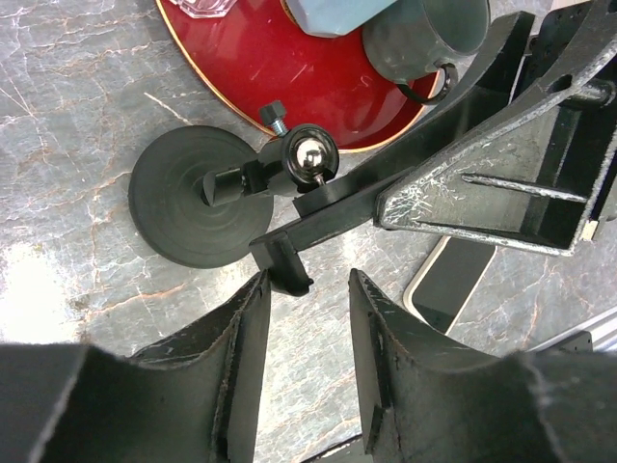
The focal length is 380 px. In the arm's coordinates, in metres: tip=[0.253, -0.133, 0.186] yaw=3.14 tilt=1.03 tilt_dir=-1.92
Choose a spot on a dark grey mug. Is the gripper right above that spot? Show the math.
Dark grey mug: pixel (416, 38)
Where the gripper would land: (208, 268)
Gap right in the picture: about 0.161 m
Gap up in the picture: about 0.196 m
Picture right, in the arm's axes = (cos(yaw), sin(yaw)) = (cos(3.14), sin(3.14)) = (-1.000, 0.002)
Picture up, in the arm's axes = (-sin(yaw), cos(yaw)) = (-0.002, -1.000)
Move = gap right * picture right + gap up * picture up = 0.161 * (-1.000, 0.002) + 0.196 * (-0.002, -1.000) = (-0.161, -0.196) m
Goal = tip + move = (0.253, -0.133) + (-0.161, -0.196) = (0.092, -0.329) m
Length of the move = sqrt((-0.161)^2 + (-0.196)^2) = 0.254 m
Lined up (within 0.02 m)? 0.254 >= 0.02, so no
